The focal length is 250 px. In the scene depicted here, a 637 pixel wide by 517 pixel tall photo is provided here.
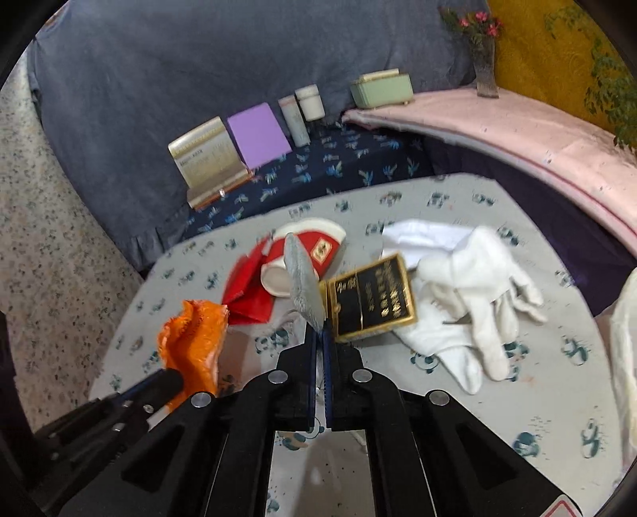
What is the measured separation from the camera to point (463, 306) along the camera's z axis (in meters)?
0.152

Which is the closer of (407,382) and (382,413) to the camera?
(382,413)

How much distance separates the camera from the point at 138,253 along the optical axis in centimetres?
71.8

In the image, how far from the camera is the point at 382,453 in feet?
0.150

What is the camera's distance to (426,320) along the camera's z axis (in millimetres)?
167

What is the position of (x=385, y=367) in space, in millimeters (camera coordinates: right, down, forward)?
(49, 75, 171)

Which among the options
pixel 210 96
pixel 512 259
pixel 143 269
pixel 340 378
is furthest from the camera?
pixel 143 269

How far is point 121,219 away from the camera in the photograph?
64.3cm

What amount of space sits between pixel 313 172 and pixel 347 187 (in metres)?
0.093

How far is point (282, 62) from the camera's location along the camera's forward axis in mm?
624

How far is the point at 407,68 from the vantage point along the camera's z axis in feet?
2.284

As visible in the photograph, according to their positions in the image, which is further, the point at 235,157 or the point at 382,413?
the point at 235,157

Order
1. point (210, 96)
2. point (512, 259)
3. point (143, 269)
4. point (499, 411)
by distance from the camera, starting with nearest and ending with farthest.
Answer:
point (499, 411) < point (512, 259) < point (210, 96) < point (143, 269)

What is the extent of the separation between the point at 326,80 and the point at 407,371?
925 mm

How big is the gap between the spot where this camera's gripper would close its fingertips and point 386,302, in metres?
0.062

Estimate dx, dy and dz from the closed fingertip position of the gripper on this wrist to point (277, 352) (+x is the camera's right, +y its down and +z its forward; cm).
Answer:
(-4.0, 4.1, 8.3)

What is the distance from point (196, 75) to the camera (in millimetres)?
551

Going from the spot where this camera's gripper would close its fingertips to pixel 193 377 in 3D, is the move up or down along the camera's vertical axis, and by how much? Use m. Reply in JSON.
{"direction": "down", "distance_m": 0.041}

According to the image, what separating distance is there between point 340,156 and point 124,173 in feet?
2.351

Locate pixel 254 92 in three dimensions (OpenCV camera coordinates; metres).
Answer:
(-0.231, -0.615, 0.683)

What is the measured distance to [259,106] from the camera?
0.726m

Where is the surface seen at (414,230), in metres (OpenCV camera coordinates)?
(0.074, -0.029, 0.184)

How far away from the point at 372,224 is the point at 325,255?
9.0cm

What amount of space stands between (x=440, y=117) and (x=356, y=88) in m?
0.369

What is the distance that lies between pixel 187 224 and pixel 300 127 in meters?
0.508

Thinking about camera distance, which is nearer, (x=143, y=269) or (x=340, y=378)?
(x=340, y=378)

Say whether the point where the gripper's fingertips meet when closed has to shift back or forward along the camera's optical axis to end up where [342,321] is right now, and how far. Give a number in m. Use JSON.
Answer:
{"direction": "forward", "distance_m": 0.057}
